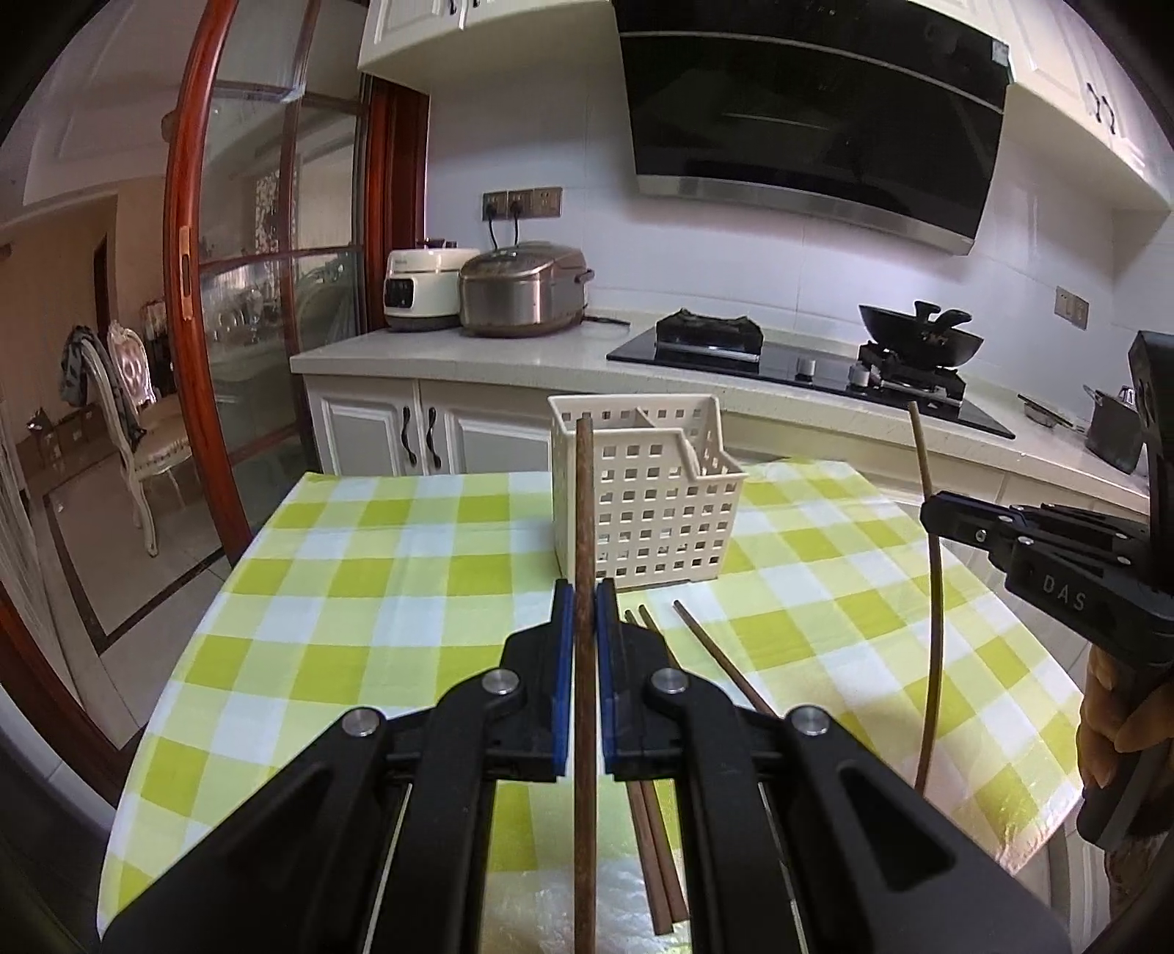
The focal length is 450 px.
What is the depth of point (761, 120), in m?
0.706
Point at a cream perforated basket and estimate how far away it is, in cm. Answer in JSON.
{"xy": [666, 478], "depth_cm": 32.6}
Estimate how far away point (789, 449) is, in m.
0.658
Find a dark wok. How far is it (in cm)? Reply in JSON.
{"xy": [927, 346], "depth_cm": 65.3}
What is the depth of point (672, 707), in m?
0.069
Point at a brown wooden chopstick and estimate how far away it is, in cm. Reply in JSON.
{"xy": [739, 680], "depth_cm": 28.2}
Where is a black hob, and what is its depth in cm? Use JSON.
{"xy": [776, 365], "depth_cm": 78.4}
